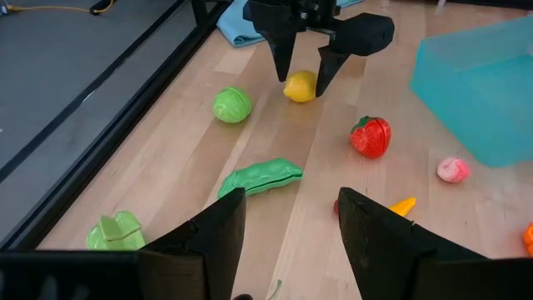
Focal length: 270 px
Query: gap between jaw tips and the green pea pod at column 271, row 174?
(A) 11 cm (B) 29 cm (C) 7 cm (D) 18 cm
Result: (D)
Query: Relative to the gripper, how far over to the left or right is the yellow lemon at column 301, row 84?
(A) 3 cm right (B) 3 cm left
Result: (A)
